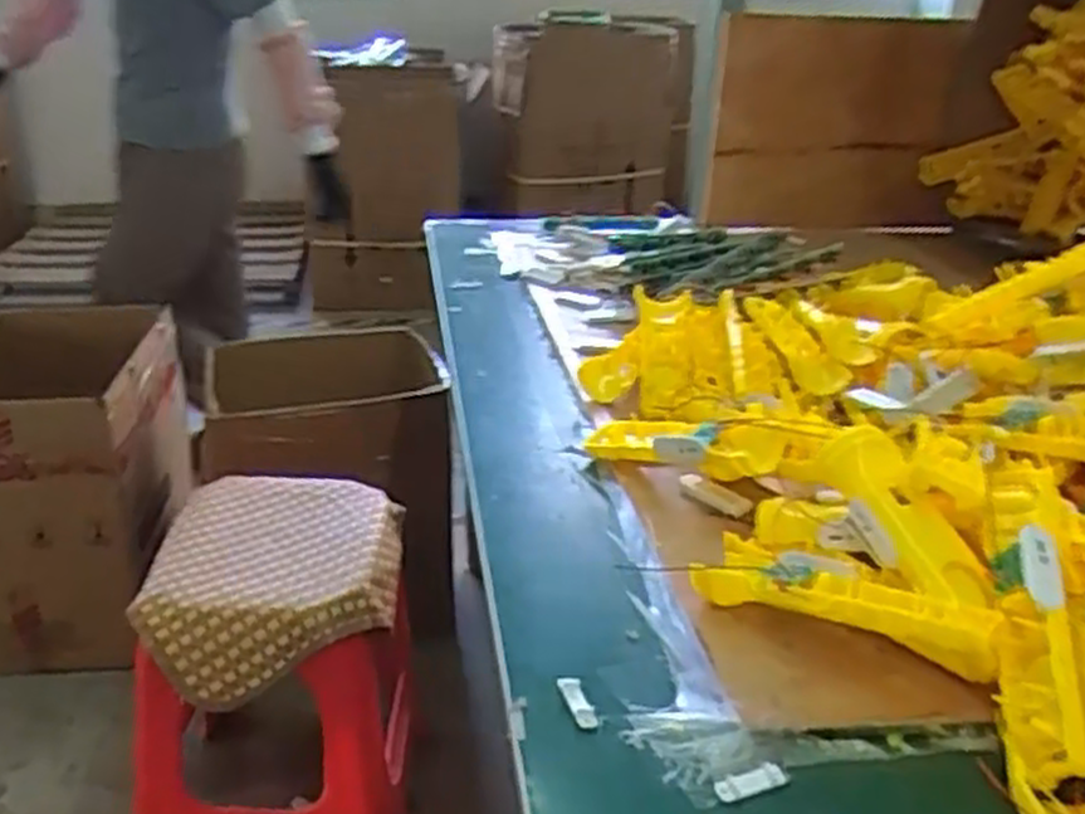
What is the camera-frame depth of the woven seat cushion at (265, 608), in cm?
120.8
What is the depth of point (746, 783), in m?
0.485
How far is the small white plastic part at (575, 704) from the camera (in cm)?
54.1
